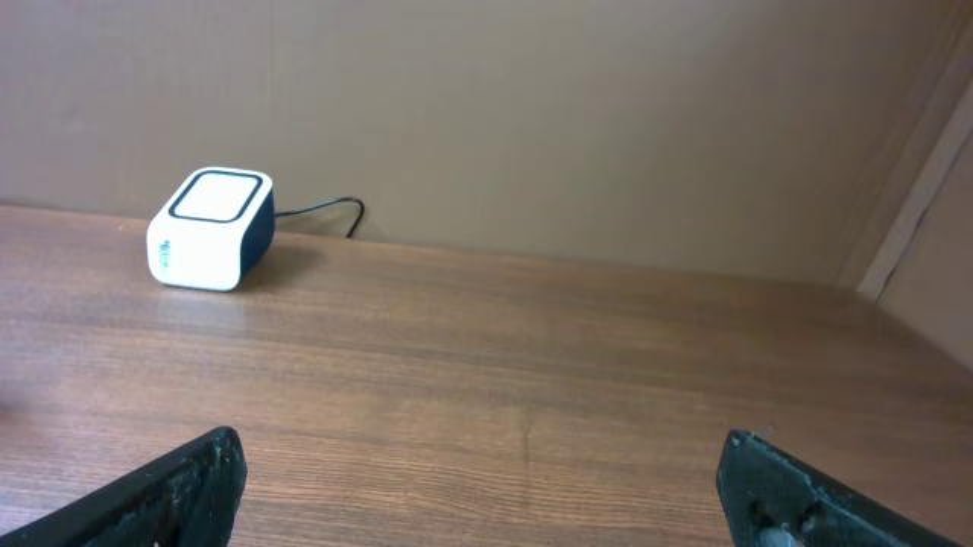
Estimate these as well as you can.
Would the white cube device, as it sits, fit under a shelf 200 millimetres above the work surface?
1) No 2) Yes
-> 2)
